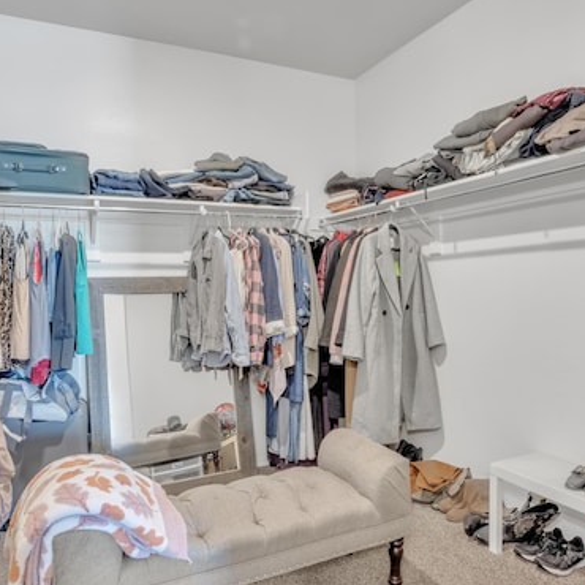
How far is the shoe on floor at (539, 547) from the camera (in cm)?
209.0
